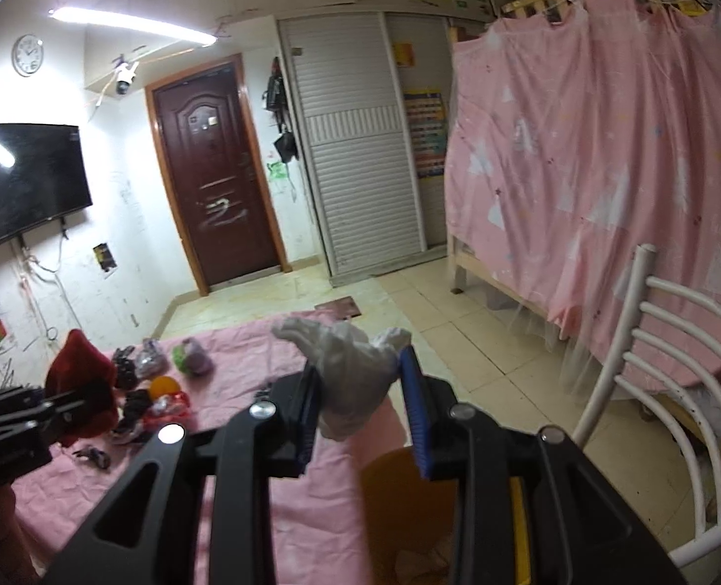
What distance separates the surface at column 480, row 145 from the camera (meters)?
I'd say 1.272 m.
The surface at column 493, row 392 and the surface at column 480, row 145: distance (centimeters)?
roughly 113.7 cm
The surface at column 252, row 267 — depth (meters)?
About 2.726 m.
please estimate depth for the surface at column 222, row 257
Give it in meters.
Looks like 2.603 m.
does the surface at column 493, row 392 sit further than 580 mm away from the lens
Yep
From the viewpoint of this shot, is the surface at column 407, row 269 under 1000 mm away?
Nope
